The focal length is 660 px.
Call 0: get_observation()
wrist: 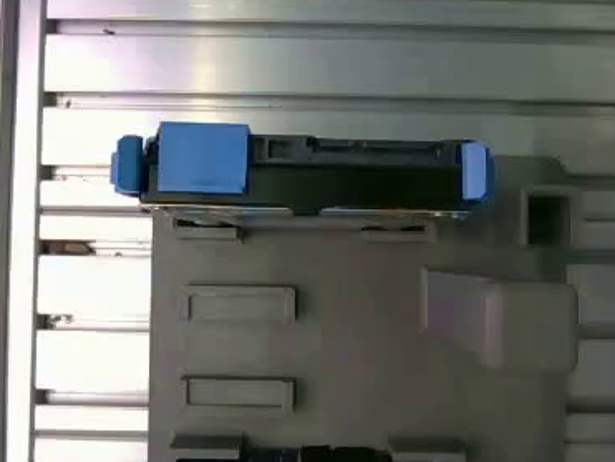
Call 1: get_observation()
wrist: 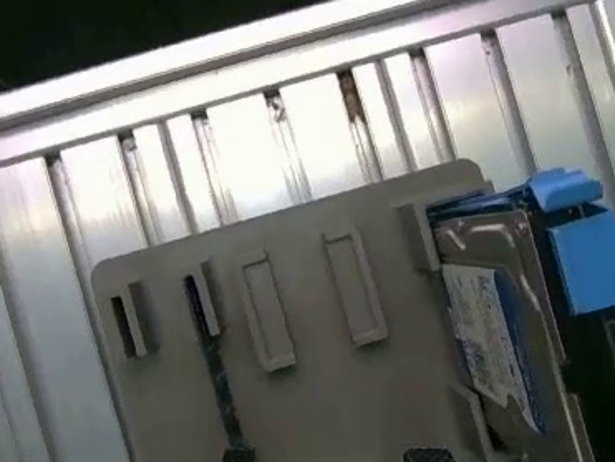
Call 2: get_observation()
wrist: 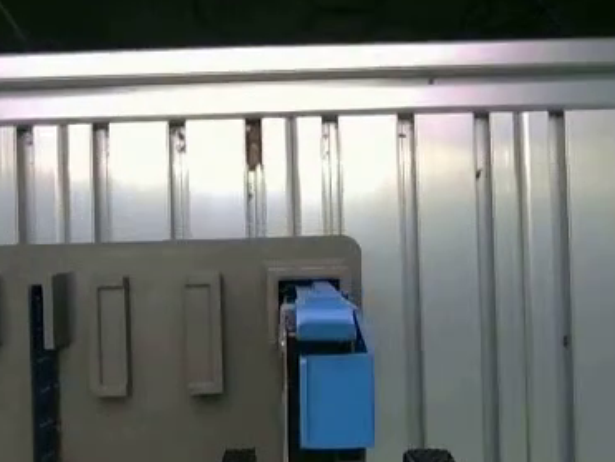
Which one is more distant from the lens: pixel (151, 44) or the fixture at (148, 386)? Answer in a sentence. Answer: Of pixel (151, 44) and the fixture at (148, 386), the more distant from the viewpoint is pixel (151, 44).
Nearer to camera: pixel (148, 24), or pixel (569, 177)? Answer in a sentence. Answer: Weighing pixel (148, 24) against pixel (569, 177) for camera distance, the nearer is pixel (569, 177).
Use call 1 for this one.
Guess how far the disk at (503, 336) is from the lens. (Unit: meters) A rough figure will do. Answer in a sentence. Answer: In camera coordinates, the disk at (503, 336) has a depth of 0.24 m.
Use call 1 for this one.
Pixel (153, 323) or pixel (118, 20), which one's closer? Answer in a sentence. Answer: Looking at pixel (118, 20) and pixel (153, 323), the camera sits closer to pixel (153, 323).
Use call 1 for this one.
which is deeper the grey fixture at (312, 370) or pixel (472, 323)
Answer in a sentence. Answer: Seen from the camera, of the grey fixture at (312, 370) and pixel (472, 323) the further one is the grey fixture at (312, 370).
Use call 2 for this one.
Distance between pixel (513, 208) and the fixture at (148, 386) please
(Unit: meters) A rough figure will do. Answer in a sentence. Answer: The distance of pixel (513, 208) from the fixture at (148, 386) is about 0.21 m.
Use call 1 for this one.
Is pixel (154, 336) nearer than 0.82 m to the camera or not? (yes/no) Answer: Yes
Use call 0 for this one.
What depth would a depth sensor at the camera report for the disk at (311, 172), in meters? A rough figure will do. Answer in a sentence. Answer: In camera coordinates, the disk at (311, 172) has a depth of 0.20 m.
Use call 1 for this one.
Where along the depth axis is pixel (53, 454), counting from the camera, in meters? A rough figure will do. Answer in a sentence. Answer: Pixel (53, 454) has a depth from the camera of 0.34 m.
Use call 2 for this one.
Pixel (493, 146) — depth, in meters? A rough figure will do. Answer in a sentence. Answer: Looking through the camera, pixel (493, 146) is about 0.35 m away.
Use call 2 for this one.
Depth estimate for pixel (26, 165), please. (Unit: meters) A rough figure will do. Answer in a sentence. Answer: Measured from the camera, pixel (26, 165) is 0.34 m away.
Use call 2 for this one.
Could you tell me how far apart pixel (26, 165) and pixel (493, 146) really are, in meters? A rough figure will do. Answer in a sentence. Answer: In the real scene, pixel (26, 165) and pixel (493, 146) are separated by 0.24 m, point to point.
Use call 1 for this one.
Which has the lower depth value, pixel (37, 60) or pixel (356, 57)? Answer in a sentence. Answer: The nearer to the camera, of pixel (37, 60) and pixel (356, 57), is pixel (356, 57).
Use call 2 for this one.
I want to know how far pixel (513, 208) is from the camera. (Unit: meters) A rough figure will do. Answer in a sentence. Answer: The camera is separated from pixel (513, 208) by 0.35 m.
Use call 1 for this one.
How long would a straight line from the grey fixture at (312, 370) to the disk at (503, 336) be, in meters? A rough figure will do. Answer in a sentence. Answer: The distance of the grey fixture at (312, 370) from the disk at (503, 336) is about 0.12 m.
